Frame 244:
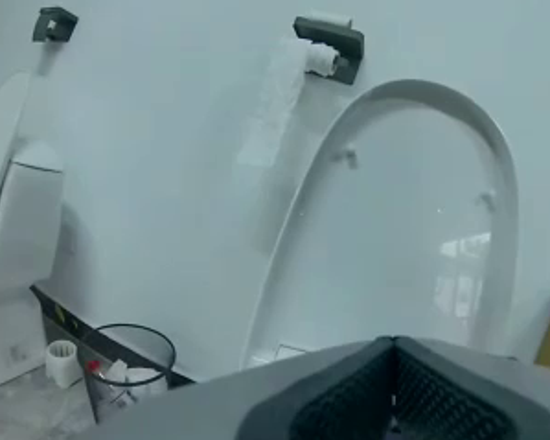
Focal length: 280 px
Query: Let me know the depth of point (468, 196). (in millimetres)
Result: approx. 381 millimeters
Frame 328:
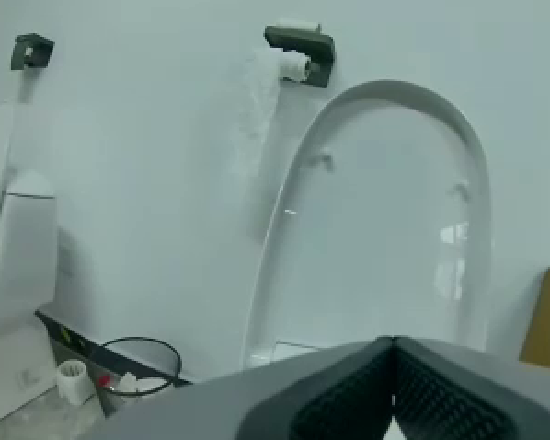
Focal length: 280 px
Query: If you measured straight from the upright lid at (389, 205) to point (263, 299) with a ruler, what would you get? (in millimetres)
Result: approx. 260 millimeters
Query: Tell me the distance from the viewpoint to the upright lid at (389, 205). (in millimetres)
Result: approx. 442 millimeters
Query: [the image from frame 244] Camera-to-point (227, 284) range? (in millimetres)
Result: approx. 752 millimeters
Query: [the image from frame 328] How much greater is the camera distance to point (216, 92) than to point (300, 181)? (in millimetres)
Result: approx. 276 millimeters
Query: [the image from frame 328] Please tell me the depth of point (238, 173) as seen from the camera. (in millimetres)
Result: approx. 610 millimeters
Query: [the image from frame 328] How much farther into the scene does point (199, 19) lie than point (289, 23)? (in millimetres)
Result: approx. 167 millimeters
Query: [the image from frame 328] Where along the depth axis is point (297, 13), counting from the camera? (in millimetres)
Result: approx. 661 millimeters
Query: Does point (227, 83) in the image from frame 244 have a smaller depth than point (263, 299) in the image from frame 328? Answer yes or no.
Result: no
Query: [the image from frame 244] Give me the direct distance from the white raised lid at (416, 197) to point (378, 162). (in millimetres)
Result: approx. 86 millimeters
